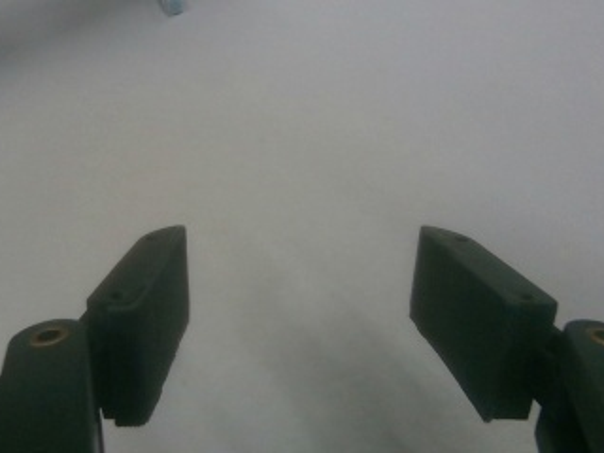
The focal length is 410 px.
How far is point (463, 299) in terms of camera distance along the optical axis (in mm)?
83

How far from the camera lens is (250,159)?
7.21 inches

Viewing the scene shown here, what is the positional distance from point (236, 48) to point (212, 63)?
20 millimetres

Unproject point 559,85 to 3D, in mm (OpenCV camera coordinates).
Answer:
(119, -66, 202)

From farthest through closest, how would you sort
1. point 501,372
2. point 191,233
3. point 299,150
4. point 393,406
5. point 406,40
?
point 406,40
point 299,150
point 191,233
point 393,406
point 501,372

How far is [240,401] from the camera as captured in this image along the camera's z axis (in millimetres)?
120

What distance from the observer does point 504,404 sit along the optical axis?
0.075m

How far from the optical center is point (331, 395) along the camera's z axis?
0.394ft

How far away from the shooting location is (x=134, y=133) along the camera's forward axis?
200mm

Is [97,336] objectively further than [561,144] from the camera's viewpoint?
No

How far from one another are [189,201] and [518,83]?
0.538 ft

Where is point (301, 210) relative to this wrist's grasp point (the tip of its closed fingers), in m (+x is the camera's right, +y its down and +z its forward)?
(0.001, -0.015, 0.051)

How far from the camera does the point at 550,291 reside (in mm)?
137

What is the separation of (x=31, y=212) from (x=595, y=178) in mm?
231

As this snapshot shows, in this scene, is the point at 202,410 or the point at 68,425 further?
the point at 202,410

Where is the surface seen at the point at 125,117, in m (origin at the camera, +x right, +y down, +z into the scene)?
(-0.093, -0.057, 0.208)

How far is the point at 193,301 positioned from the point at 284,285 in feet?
0.106

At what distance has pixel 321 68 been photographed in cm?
22.3

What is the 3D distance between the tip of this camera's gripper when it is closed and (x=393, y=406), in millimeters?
50

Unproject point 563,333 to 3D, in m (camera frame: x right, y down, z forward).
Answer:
(0.042, 0.017, 0.070)

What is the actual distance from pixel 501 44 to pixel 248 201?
0.164 metres

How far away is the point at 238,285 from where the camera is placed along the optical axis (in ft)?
0.471

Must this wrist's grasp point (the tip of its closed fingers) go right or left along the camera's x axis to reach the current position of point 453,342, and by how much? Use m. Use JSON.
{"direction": "right", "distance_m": 0.032}

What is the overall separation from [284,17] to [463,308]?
0.237 meters

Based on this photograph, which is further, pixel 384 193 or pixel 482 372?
pixel 384 193

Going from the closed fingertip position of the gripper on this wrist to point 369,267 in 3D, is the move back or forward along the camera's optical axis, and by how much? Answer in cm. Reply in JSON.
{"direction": "forward", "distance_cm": 3.3}

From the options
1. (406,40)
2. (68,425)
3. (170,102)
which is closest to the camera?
(68,425)
